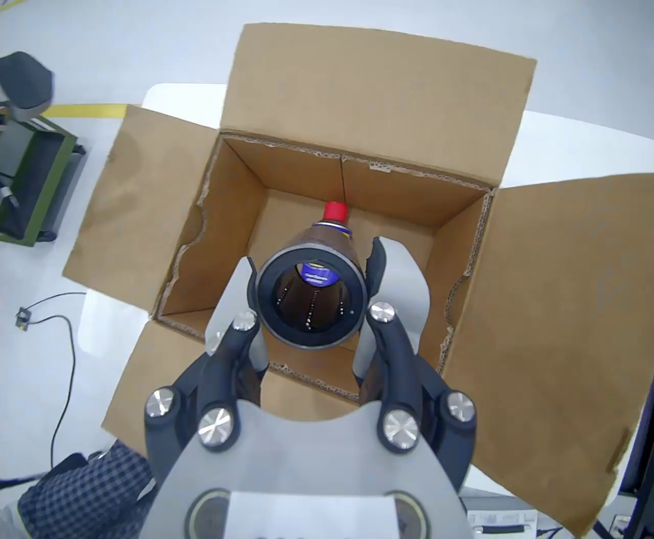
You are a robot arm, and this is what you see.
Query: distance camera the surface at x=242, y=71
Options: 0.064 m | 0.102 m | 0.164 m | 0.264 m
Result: 0.264 m
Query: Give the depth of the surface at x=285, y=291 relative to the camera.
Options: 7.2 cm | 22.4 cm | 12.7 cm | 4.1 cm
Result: 12.7 cm
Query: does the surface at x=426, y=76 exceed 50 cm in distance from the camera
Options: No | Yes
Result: No
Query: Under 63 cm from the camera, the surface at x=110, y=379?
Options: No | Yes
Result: No
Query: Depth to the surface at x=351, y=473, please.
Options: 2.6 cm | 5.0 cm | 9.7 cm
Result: 5.0 cm
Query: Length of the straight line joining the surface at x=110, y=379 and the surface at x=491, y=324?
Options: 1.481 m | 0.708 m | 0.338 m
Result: 1.481 m
